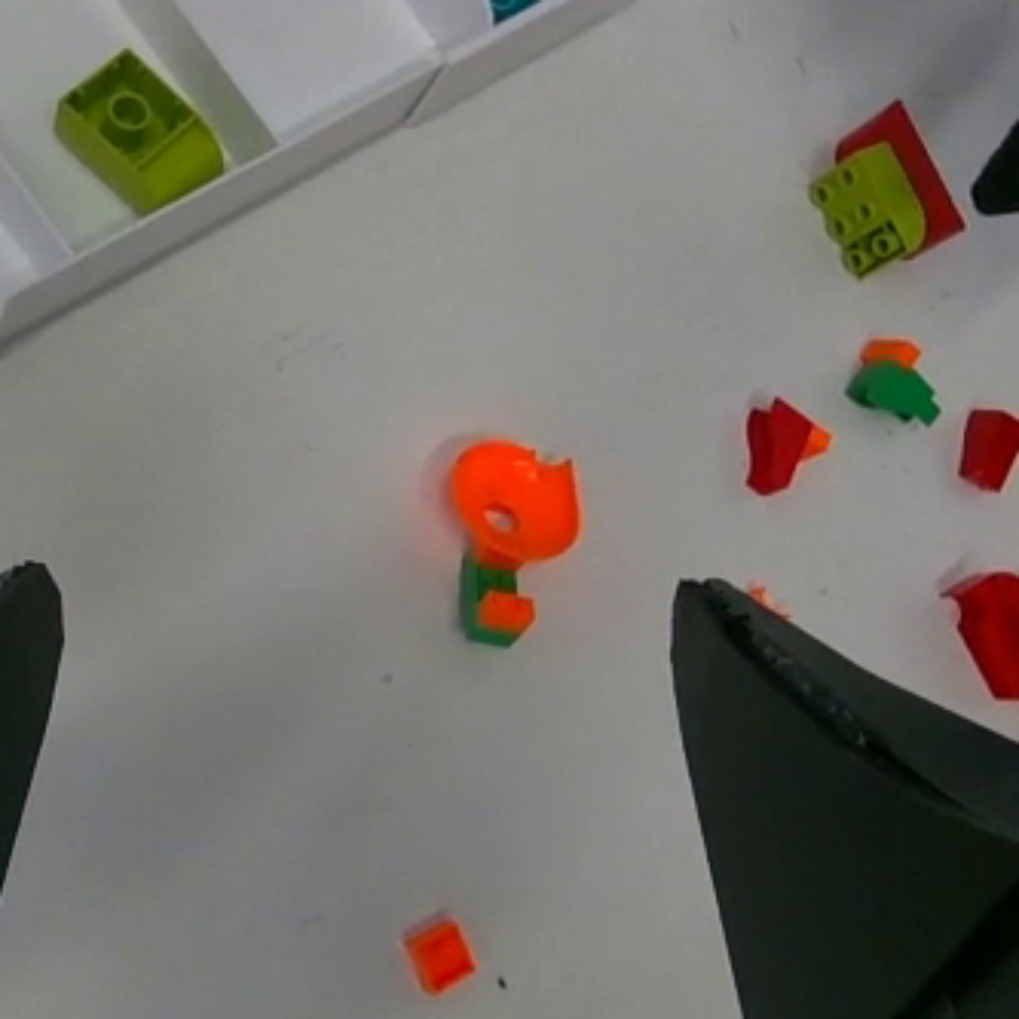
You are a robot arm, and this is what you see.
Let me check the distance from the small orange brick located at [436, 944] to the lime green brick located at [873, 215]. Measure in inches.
~13.3 in.
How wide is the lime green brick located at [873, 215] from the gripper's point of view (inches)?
~1.4 in.
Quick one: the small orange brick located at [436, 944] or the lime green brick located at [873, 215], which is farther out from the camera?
The lime green brick.
